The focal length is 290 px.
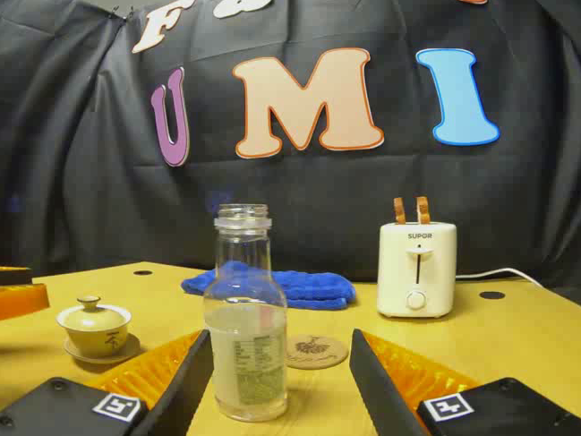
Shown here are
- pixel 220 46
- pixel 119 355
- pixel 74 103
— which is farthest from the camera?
pixel 74 103

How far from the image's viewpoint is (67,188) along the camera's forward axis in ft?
3.241

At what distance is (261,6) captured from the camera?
2.295ft

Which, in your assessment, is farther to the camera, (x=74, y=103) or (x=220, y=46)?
(x=74, y=103)

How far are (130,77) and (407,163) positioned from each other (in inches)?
44.87

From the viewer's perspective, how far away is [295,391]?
0.222 m

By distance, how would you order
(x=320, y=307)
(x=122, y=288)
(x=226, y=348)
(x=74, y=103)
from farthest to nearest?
(x=74, y=103)
(x=122, y=288)
(x=320, y=307)
(x=226, y=348)

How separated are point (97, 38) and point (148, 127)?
0.910m

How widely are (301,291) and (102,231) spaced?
3.049 feet

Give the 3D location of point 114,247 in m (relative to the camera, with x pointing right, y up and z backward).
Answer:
(-0.712, -0.139, -0.998)

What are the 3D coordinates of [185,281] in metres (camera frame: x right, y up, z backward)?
(-0.223, -0.155, -0.571)

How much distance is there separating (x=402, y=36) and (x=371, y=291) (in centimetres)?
71.3

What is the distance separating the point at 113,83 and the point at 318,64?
0.953 metres

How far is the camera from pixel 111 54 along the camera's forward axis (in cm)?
100.7

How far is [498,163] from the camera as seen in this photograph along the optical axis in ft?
1.663

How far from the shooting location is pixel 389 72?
1.906ft

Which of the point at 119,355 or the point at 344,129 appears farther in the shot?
the point at 344,129

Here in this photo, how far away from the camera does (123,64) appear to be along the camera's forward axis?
0.958 meters

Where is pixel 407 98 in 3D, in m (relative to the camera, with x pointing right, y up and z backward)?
(0.275, 0.315, -0.574)

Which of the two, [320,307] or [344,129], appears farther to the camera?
[344,129]

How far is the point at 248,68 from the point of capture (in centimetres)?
72.4

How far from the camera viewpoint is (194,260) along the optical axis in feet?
2.762

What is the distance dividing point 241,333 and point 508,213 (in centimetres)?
63.0
